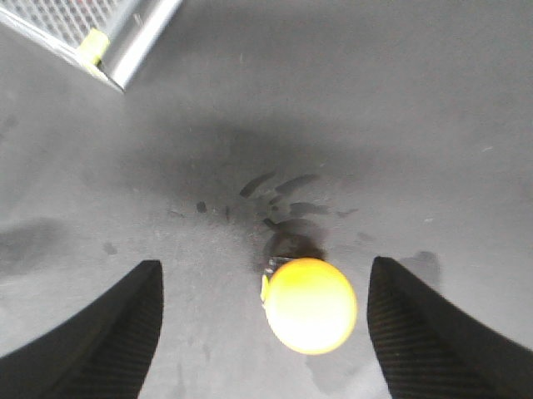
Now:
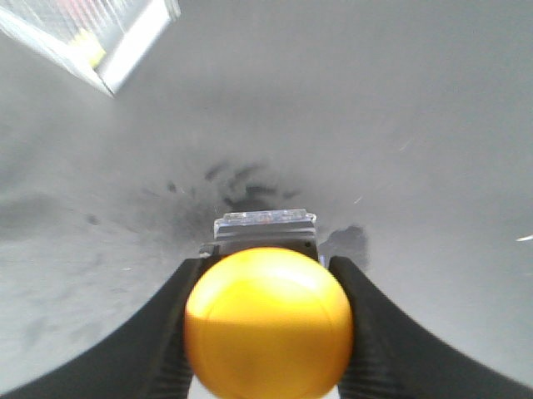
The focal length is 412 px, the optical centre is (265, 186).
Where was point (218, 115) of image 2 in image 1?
[253, 113]
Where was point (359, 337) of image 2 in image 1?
on the gripper
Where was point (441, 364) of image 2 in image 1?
on the gripper
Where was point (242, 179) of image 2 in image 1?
[285, 194]
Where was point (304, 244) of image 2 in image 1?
moved
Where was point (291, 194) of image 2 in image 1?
[346, 212]
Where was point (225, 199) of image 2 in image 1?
[265, 220]
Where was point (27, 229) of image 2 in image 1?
[35, 261]
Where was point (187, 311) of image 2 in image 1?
moved
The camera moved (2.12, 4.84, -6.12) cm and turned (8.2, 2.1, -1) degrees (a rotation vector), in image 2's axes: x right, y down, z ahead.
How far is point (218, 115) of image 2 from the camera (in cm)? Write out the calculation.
In image 1: (253, 113)
Lens distortion: small
Corrected for the turn = (253, 113) rotated by (-8.2, -2.1, 1) degrees = (239, 172)
Shift in y = 172 − 115 = 57 px
Pixels from centre = 172 − 186 = -14 px
Depth = (focal length × move down − pixels from centre × move ahead) / shift = (412 × 4.84 − (-14) × (-6.12)) / 57 = (1994.08 − 85.68) / 57 = 1908.4 / 57 = 33.5 cm
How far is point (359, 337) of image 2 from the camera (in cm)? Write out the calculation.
In image 1: it moves with the camera, so can't triangulate
Estimated depth ≈ 8.7 cm
